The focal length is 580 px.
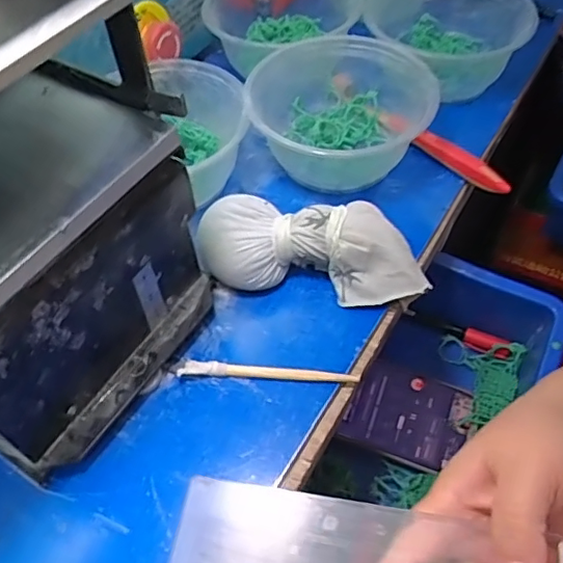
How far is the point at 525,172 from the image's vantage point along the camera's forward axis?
2.410ft

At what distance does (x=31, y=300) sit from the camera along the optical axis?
25.6 centimetres

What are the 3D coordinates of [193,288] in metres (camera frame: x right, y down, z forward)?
(-0.057, 0.004, 0.378)

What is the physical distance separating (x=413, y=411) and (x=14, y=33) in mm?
390

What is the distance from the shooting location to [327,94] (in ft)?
1.571

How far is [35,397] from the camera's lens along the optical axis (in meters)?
0.293

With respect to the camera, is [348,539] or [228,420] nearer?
[348,539]

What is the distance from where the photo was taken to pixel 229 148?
41.0 cm

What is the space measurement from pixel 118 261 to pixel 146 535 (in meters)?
0.143

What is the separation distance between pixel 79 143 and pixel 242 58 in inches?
10.54

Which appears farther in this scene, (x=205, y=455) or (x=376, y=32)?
(x=376, y=32)

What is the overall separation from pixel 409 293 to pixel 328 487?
0.550 ft

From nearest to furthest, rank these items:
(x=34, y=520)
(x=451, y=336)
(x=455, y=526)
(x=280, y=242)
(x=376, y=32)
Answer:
(x=455, y=526)
(x=34, y=520)
(x=280, y=242)
(x=376, y=32)
(x=451, y=336)

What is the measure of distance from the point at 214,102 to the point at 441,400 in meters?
0.302

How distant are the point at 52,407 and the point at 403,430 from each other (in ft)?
0.905

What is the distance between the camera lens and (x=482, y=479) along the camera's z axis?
270mm

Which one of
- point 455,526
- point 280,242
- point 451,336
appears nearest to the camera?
point 455,526

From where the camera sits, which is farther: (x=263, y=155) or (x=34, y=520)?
(x=263, y=155)

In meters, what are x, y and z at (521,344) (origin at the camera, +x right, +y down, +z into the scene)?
(0.204, 0.053, 0.495)

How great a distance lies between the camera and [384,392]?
481 mm

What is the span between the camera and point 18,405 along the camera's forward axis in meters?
0.280

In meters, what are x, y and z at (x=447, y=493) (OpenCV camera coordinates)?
(0.077, 0.099, 0.272)

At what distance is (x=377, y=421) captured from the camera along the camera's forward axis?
0.470 metres
